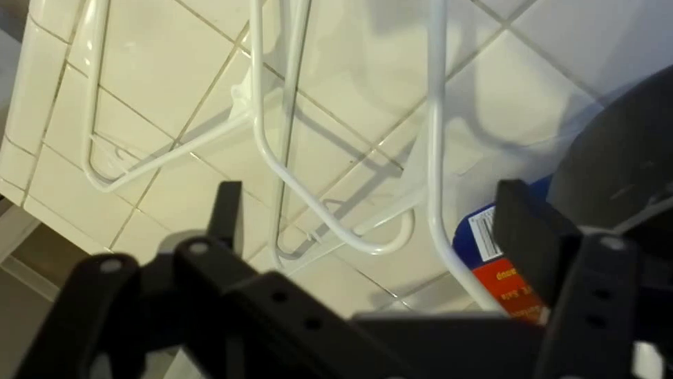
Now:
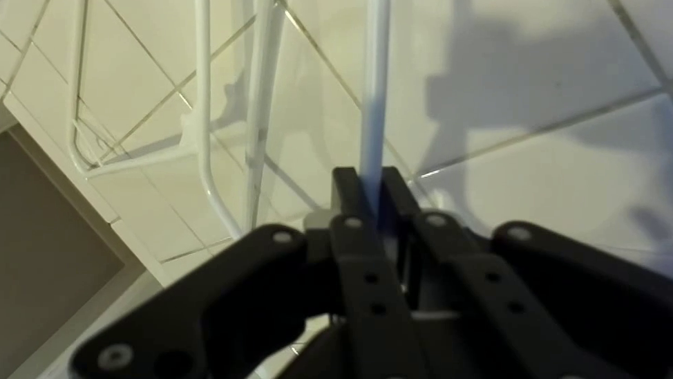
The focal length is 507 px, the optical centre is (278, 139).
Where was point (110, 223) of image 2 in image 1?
hidden
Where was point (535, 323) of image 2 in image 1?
on the gripper
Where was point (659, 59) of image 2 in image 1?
[497, 8]
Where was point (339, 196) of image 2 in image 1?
on the gripper
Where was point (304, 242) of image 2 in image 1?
on the gripper
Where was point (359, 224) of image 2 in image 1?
on the gripper
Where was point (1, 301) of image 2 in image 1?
out of view
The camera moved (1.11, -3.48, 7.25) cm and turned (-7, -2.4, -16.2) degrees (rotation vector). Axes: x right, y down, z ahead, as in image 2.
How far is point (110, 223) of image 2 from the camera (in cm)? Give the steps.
Match in image 1: hidden, so can't triangulate
Depth ~ 51.3 cm
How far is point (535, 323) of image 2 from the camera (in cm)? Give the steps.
Match in image 1: it moves with the camera, so can't triangulate
Depth ~ 8.4 cm
